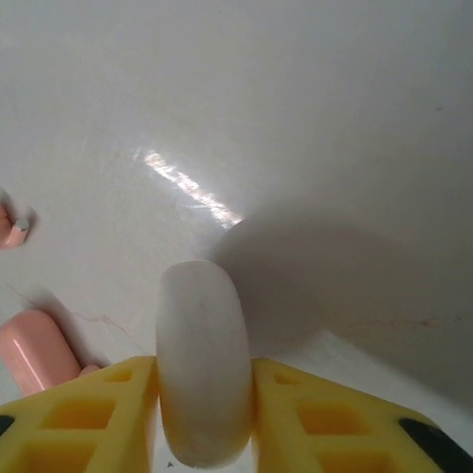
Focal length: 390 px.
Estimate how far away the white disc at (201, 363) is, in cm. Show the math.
Real span: about 1.9 cm
Edges: (158, 368), (250, 359)
Apparent span = sqrt((250 - 158)^2 + (368 - 359)^2) = 92 px
Distance from the camera = focal length * real span / apparent span = 390 * 1.9 / 92 = 8.1 cm
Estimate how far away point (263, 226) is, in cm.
9.8
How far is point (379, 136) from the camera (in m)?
0.075
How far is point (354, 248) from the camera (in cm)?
8.6
